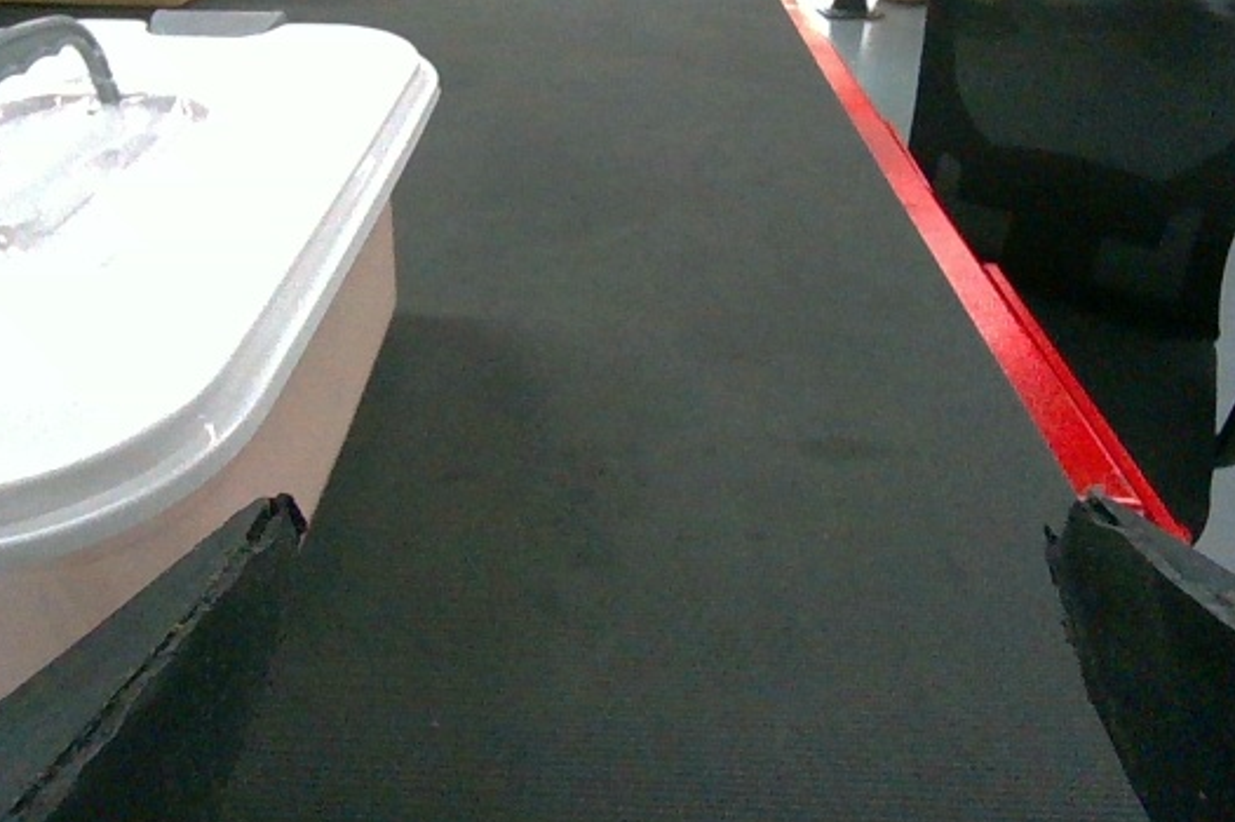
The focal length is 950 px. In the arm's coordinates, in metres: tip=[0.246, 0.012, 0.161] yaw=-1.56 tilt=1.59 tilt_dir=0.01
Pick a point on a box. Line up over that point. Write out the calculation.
Box: at (81, 365)
Spot straight below the gripper: below the image
Gap right in the image ≈ -0.142 m
Gap up in the image ≈ 0.128 m
Image right, in the arm's axes = (cos(yaw), sin(yaw)) = (cos(-1.56), sin(-1.56)) = (0.011, -1.000)
Image up, in the arm's axes = (-sin(yaw), cos(yaw)) = (1.000, 0.011)
Move = gap right · image right + gap up · image up = -0.142 · (0.011, -1.000) + 0.128 · (1.000, 0.011) = (0.126, 0.143) m
New position = tip + move = (0.246, 0.012) + (0.126, 0.143) = (0.372, 0.155) m
Distance to move = √(0.126² + 0.143²) = 0.191 m
Lined up before the move (within 0.02 m)? 0.191 ≥ 0.02, so no
